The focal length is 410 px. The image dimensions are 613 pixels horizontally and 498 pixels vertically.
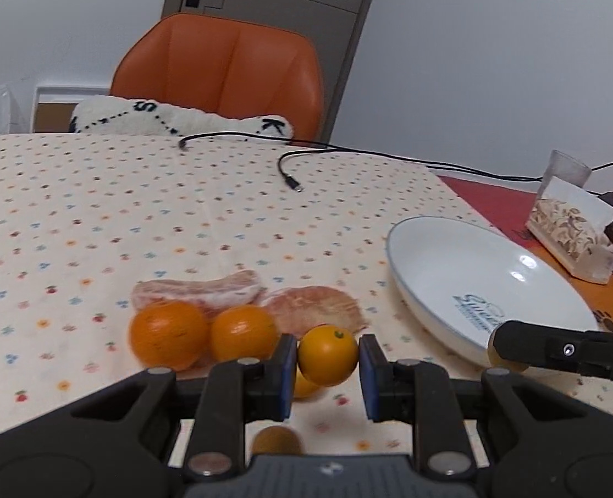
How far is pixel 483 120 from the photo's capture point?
1102 mm

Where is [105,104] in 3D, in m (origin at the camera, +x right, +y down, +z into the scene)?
(-0.418, -0.295, 0.736)

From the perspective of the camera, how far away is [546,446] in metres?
0.058

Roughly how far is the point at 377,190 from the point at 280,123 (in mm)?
385

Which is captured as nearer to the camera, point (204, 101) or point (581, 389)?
point (581, 389)

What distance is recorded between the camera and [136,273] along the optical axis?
270 mm

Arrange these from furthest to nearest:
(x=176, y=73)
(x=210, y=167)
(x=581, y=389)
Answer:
(x=176, y=73) > (x=210, y=167) > (x=581, y=389)

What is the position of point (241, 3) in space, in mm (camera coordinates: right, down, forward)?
(-280, -996, 1440)

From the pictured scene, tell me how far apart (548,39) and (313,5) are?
1052 millimetres

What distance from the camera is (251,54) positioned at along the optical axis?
0.850 m

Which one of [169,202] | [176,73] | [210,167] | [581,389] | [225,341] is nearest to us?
[225,341]

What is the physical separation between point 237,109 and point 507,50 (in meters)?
0.793

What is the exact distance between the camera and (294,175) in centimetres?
49.4

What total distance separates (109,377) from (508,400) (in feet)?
0.630

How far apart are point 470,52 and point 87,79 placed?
4.713 ft

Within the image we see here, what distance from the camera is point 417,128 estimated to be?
1.380 metres

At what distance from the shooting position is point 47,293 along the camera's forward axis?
0.228 meters

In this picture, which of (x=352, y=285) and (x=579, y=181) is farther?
(x=579, y=181)

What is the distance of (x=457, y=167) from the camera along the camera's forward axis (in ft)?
2.222

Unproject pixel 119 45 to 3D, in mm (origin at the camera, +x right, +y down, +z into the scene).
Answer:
(-758, -804, 1363)

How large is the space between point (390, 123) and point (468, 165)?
455 millimetres

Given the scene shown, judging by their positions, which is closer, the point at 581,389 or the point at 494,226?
the point at 581,389

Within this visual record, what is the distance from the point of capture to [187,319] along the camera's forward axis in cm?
20.3
